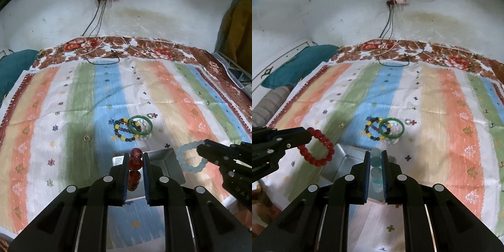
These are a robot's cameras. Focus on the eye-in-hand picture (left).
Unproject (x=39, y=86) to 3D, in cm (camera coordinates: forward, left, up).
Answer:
(45.6, 43.4, 19.4)

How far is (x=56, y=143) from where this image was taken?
30.1cm

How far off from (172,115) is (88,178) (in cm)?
33.7

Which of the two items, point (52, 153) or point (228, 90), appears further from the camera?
point (228, 90)

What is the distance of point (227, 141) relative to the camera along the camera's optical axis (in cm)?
35.0

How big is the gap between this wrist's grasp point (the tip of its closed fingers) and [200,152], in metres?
0.091

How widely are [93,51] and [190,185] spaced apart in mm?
876

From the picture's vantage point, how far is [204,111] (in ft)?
1.442

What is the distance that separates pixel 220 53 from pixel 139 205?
1490 mm

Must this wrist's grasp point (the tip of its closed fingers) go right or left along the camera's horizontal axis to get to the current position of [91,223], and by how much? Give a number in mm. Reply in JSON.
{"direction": "left", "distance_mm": 28}

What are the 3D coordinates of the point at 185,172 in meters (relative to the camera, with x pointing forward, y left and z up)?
(0.276, -0.159, -0.127)

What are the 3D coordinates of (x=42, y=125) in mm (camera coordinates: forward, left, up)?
(331, 282, 3)

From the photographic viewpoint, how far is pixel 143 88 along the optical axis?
47.2cm

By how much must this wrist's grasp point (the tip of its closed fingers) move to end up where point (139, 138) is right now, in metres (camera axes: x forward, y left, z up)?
(0.209, -0.027, 0.000)

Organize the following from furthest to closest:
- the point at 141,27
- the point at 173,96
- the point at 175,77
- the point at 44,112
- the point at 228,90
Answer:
the point at 141,27 > the point at 228,90 > the point at 175,77 > the point at 173,96 > the point at 44,112

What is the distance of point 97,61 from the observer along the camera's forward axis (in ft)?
2.004

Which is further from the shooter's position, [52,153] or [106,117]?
[106,117]

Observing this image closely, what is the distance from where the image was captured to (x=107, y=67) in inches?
22.35

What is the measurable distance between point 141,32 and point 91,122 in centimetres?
88.0

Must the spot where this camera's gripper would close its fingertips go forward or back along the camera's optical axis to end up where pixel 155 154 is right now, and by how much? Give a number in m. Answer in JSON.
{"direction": "forward", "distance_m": 0.133}

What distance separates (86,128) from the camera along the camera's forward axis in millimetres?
345

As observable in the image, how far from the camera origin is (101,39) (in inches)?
28.79

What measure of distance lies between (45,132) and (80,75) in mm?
331

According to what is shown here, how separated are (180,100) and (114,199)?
1.599ft

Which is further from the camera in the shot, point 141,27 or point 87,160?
point 141,27

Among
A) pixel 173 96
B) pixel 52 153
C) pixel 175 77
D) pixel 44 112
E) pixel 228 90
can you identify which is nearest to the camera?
pixel 52 153

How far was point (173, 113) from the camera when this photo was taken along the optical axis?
40.7cm
